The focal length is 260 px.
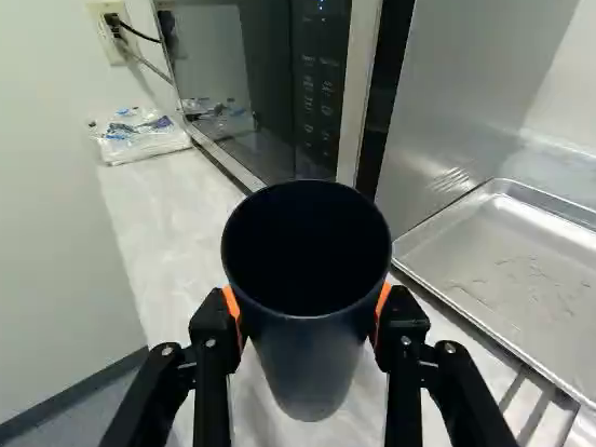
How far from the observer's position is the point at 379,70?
16.1 cm

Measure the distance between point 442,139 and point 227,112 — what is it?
278 millimetres

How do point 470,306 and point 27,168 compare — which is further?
point 27,168

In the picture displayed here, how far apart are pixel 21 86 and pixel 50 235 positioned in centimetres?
36.2

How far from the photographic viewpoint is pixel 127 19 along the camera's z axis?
1.756ft

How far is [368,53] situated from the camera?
155 mm

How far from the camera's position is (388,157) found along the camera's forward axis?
0.214 m

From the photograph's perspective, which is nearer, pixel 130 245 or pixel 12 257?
pixel 130 245

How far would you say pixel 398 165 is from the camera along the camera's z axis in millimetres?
232

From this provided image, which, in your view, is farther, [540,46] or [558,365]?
[540,46]

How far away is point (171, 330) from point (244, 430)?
4.79 inches

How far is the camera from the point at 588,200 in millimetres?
376

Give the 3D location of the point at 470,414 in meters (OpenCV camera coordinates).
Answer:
(0.062, 0.069, 0.088)

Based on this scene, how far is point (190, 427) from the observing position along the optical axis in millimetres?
200

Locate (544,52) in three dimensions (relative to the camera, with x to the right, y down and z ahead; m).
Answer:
(0.302, -0.210, 0.301)

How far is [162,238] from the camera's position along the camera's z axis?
0.374 metres

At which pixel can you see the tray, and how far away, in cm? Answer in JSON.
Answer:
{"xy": [517, 273], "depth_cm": 30.6}

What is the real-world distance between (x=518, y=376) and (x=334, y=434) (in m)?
0.173
